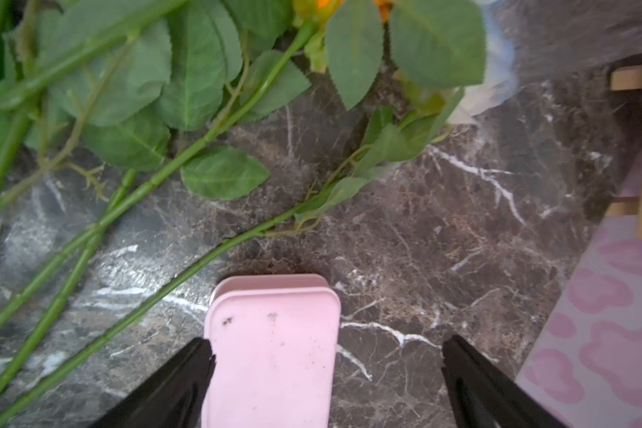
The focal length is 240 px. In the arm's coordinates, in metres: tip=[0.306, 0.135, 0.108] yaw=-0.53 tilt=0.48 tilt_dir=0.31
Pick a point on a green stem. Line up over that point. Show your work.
Green stem: pixel (56, 306)
Going straight down, the gripper lands at: (288, 279)
Error right in the picture ≈ -0.132 m
Error up in the picture ≈ -0.004 m
Picture right, in the arm's axes = (cos(yaw), sin(yaw)) = (cos(-0.53), sin(-0.53)) = (0.863, -0.506)
Picture up, in the arm's axes = (-sin(yaw), cos(yaw)) = (0.506, 0.863)
Move = error right × picture right + error up × picture up = -0.132 × (0.863, -0.506) + (-0.004) × (0.506, 0.863) = (-0.116, 0.063) m
New position = tip + move = (0.306, 0.135) + (-0.116, 0.063) = (0.190, 0.198) m
Distance to move = √((-0.116)² + 0.063²) = 0.132 m
Lined up before the move (within 0.02 m)? 0.132 ≥ 0.02, so no
